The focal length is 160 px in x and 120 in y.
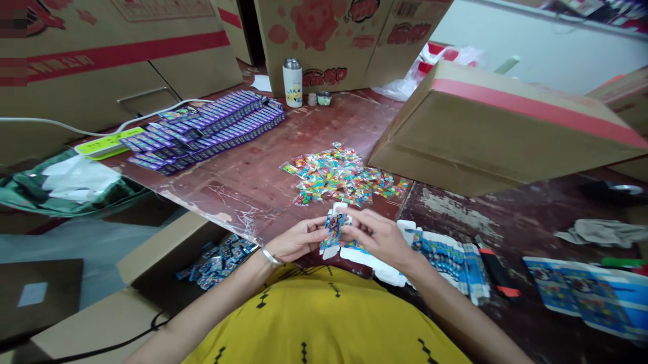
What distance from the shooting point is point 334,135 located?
24.18 inches

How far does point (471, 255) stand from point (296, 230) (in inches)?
17.41

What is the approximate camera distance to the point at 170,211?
0.971 meters

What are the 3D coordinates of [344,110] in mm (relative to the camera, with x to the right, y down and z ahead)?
(74, -421, 715)

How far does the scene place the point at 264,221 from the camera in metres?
0.395

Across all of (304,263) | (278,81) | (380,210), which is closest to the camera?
(304,263)

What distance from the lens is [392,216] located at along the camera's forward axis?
45.1 centimetres

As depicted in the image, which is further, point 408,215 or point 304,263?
point 408,215

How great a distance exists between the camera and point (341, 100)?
75.9cm

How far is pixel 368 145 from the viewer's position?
618 millimetres

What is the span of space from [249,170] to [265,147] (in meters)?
0.122

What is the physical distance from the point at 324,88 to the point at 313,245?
85.3 centimetres

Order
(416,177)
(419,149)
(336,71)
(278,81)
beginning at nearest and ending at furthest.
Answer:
(419,149)
(416,177)
(278,81)
(336,71)

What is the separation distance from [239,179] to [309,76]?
24.49 inches

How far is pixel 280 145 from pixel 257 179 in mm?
180

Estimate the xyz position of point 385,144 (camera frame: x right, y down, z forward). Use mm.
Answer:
(155, -130, 424)

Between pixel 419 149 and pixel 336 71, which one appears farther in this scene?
pixel 336 71

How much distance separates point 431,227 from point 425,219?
0.033 meters

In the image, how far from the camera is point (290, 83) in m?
0.565

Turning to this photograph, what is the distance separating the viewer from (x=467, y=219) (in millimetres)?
486

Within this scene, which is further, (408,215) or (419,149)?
(408,215)

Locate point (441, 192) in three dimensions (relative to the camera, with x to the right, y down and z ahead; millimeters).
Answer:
(379, 52, 530)

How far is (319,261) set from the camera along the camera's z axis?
0.359 meters
